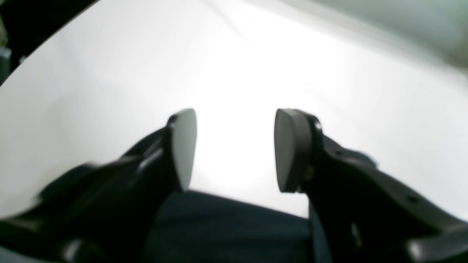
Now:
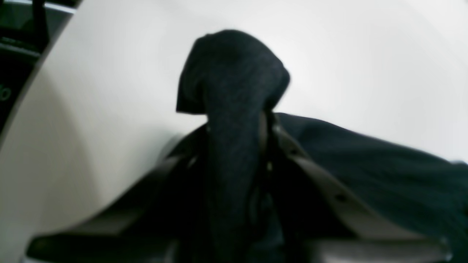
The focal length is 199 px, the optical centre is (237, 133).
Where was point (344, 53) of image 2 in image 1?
[230, 116]
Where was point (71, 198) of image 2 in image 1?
out of view
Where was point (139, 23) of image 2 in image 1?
[50, 88]
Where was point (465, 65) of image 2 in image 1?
[352, 128]
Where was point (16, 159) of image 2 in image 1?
out of view
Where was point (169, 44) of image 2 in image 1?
[69, 104]
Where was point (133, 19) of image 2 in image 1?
[46, 85]
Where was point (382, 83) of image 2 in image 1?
[263, 142]
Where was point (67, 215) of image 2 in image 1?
out of view
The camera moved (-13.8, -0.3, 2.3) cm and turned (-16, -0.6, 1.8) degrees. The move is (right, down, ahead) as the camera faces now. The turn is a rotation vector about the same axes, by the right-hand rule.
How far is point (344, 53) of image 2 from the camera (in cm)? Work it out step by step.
In image 1: (230, 116)
Lens distortion: small
Without the rotation = (230, 116) rotated by (16, 0.6, -1.8) degrees = (230, 57)
Shift in x = 230 - 344 = -114 px
Pixels from centre = 230 - 237 = -7 px
Depth = (focal length × move right - pixels from centre × move ahead) / shift = (199 × (-13.8) - (-7) × 2.3) / (-114) = (-2746.2 - (-16.1)) / (-114) = -2730.1 / (-114) = 23.9 cm
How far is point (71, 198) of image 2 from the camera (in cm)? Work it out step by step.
In image 1: out of view, so can't triangulate
Estimated depth ≈ 15.7 cm
